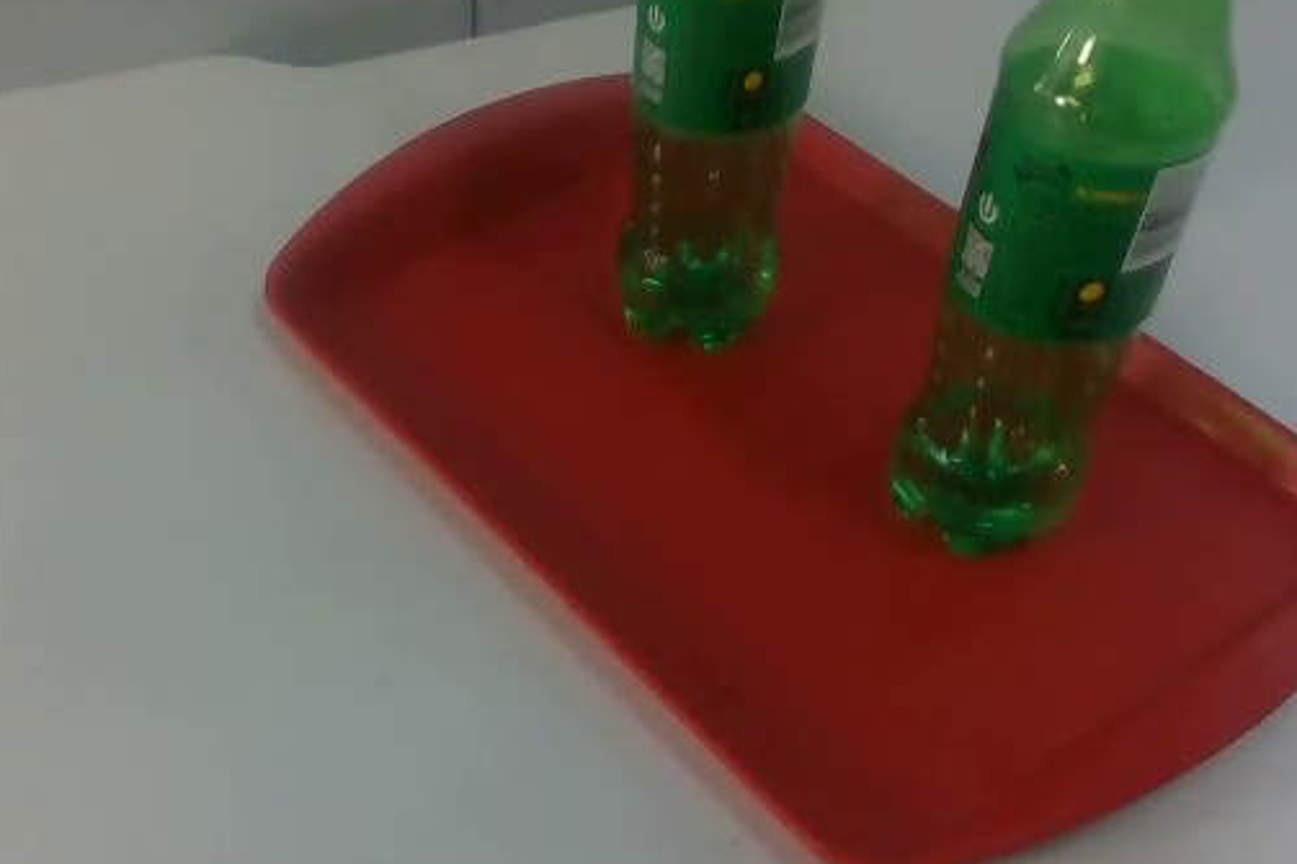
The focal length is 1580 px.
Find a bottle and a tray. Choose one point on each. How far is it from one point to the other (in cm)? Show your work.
Bottle: at (1112, 99), depth ≈ 41.8 cm
Tray: at (937, 713), depth ≈ 49.5 cm
Difference across the image ≈ 16.6 cm
Depth difference = 49.5 − 41.8 = 7.7 cm
Distance = √(difference across the image² + depth difference²) = √(16.6² + 7.7²) = 18.3 cm
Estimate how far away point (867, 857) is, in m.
0.452
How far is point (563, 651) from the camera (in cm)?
50.9
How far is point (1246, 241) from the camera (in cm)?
66.2
